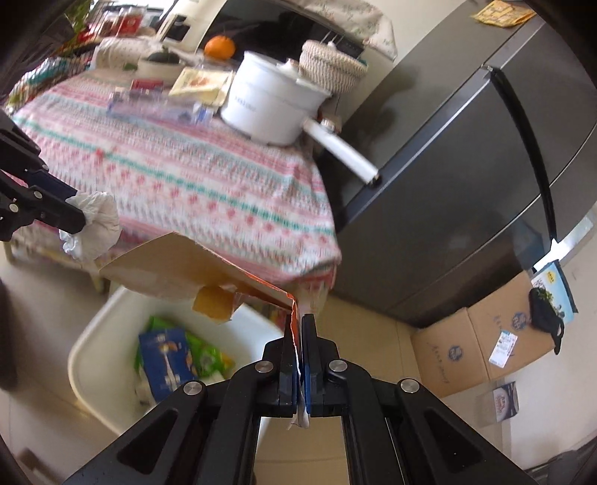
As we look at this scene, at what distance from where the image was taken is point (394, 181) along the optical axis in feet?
1.413

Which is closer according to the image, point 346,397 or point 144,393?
point 346,397

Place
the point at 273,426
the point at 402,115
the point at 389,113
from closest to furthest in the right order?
1. the point at 273,426
2. the point at 402,115
3. the point at 389,113

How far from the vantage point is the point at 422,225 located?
1.681 feet

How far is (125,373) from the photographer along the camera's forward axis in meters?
0.265

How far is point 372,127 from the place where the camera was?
2.003 feet

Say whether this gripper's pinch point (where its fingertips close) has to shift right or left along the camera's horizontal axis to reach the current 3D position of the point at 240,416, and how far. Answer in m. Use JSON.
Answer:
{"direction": "left", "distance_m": 0.018}

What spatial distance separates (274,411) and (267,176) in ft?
1.298

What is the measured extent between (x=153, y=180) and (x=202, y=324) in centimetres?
23.2

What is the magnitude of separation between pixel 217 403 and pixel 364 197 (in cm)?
51.2

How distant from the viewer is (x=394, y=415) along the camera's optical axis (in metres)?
0.061

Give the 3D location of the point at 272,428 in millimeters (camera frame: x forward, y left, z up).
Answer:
(430, 65, -384)

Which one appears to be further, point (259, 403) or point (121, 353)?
point (121, 353)

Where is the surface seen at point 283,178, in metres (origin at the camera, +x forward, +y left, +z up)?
(0.424, 0.033, 0.163)

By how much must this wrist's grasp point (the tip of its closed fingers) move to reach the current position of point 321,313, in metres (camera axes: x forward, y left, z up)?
(0.578, -0.067, -0.124)

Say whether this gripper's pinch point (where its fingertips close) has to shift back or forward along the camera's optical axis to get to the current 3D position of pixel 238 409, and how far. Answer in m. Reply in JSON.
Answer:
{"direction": "back", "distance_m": 0.073}

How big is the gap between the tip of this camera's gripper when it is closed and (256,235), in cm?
18.6

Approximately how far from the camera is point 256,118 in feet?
1.345

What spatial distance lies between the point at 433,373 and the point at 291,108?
103.4cm

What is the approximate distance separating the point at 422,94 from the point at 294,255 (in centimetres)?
55.3

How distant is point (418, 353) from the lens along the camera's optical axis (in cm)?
85.3

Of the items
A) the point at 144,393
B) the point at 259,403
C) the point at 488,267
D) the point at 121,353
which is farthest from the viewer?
the point at 488,267

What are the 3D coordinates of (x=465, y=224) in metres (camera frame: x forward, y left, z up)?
(0.494, -0.441, 0.101)

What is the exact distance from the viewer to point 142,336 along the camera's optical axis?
0.306m

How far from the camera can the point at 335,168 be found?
2.348 ft

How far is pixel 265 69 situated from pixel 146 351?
557mm

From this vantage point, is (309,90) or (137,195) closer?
(137,195)
